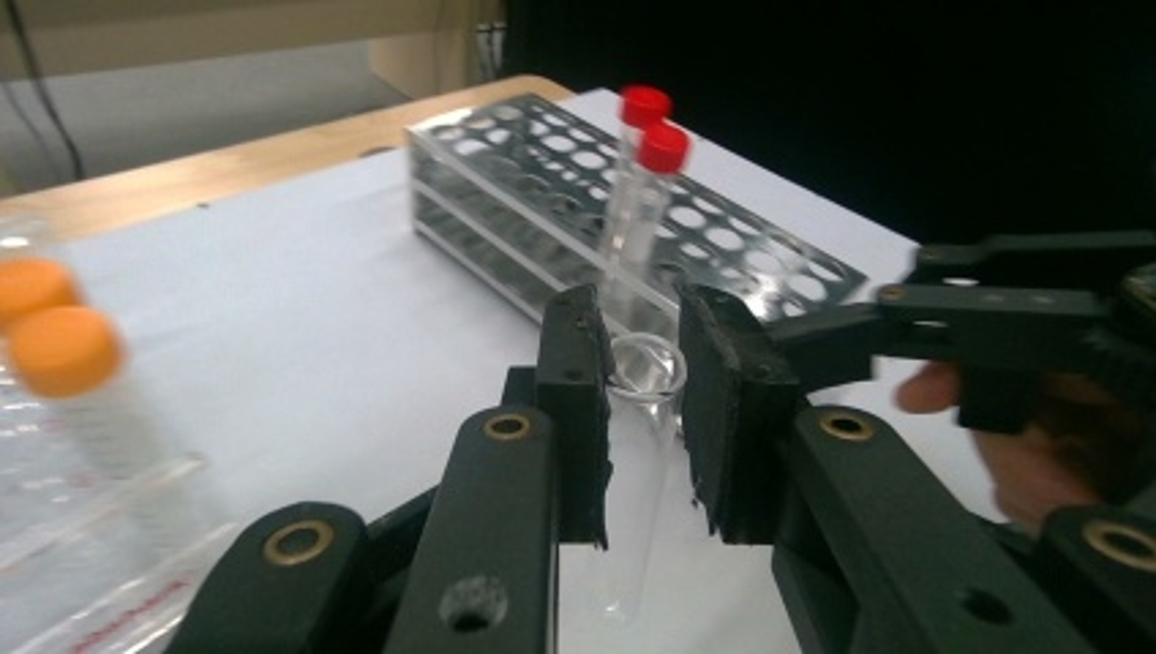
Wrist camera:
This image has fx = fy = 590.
Could you check which is nearer to the camera, the red cap at (663, 148) or the orange cap at (66, 352)? Tell me briefly. The orange cap is the nearer one.
From the red cap at (663, 148), how far is the orange cap at (66, 352)? Roughly is fine. Tell me briefly. About 8 in, straight-line.
